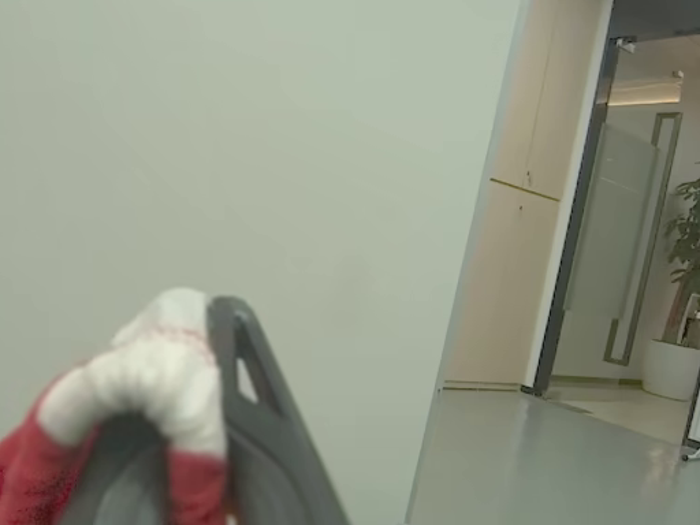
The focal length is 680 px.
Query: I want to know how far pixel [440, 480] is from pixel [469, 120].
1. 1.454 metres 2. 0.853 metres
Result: 1.
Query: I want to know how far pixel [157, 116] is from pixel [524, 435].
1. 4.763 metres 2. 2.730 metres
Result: 2.
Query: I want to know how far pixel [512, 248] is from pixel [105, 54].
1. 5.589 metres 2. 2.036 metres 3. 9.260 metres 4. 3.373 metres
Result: 4.
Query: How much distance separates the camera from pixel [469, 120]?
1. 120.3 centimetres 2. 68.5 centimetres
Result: 1.
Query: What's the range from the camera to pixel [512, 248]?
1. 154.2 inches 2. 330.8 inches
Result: 1.
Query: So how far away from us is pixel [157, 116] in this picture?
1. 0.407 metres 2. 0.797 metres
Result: 2.
